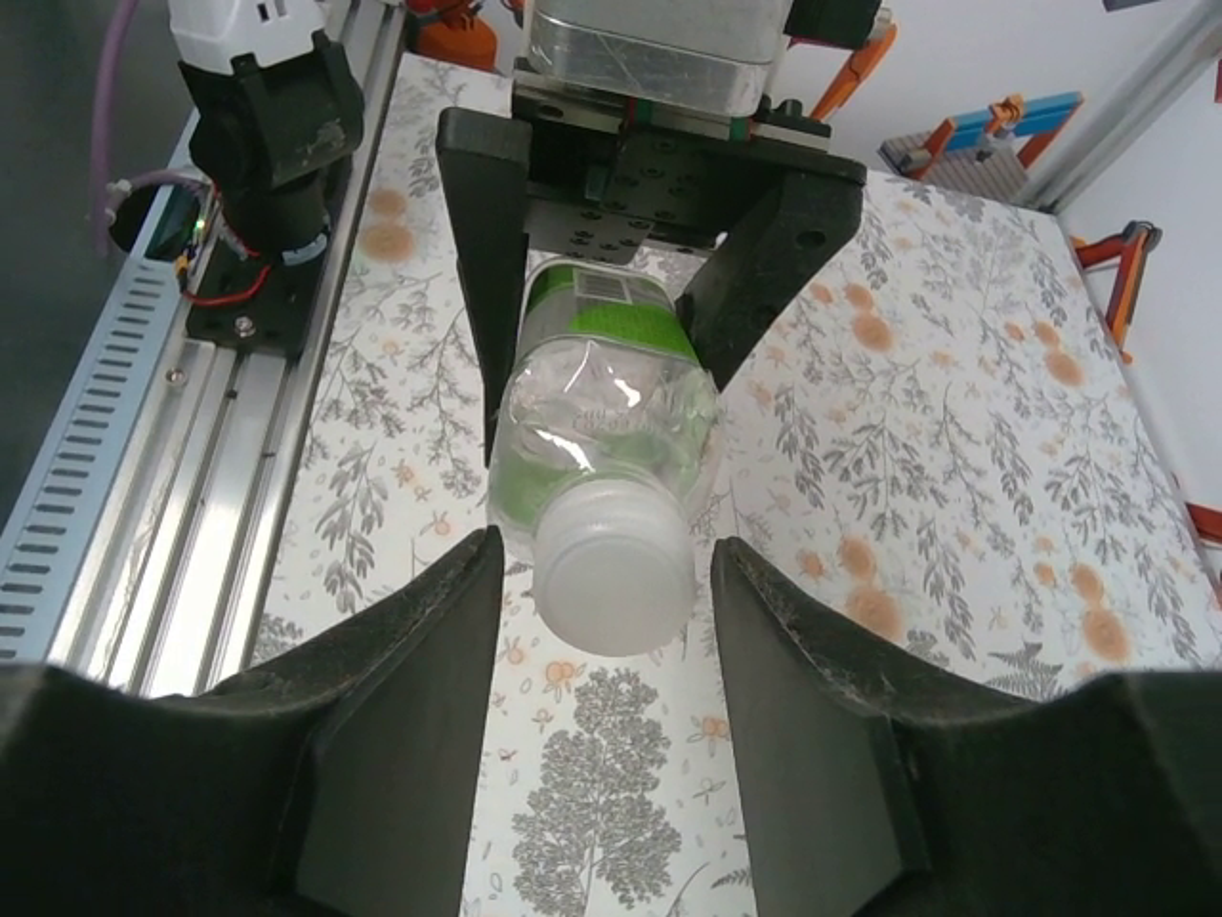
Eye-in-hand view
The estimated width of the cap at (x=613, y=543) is 3.0 cm.
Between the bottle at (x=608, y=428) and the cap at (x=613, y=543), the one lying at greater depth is the bottle.
